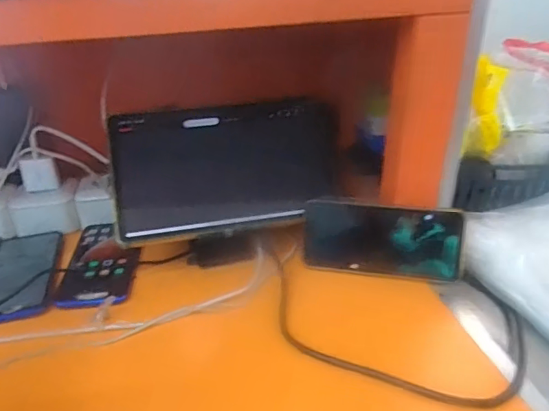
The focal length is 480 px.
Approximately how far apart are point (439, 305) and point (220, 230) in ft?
0.785

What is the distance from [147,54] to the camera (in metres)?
0.674

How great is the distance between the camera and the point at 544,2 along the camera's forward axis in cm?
85.3

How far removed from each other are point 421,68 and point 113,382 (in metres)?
0.401

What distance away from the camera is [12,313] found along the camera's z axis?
18.74 inches

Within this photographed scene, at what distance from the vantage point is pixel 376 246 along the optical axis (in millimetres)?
527

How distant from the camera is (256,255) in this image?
562 mm

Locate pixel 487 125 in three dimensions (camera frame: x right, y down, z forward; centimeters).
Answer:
(27.6, -10.5, 63.7)

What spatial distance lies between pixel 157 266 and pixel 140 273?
0.023m

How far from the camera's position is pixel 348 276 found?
0.521 metres

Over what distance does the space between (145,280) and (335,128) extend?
344 mm

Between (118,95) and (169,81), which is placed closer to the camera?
(118,95)

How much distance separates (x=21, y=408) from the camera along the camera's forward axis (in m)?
0.379

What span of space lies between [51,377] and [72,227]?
0.891 feet

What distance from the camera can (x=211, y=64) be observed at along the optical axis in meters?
0.761

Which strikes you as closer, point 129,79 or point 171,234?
point 171,234

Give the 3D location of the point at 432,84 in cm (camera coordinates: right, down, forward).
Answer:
(15.1, -11.6, 46.8)

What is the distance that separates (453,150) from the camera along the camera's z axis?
50.7 centimetres

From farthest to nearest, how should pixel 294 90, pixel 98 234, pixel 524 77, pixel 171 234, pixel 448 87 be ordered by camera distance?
pixel 294 90, pixel 524 77, pixel 98 234, pixel 171 234, pixel 448 87

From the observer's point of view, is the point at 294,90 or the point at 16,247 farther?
the point at 294,90

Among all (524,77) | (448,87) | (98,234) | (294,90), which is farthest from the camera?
(294,90)

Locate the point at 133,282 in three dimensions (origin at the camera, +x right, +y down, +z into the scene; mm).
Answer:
(-157, 86, 525)

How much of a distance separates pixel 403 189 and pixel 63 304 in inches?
14.96
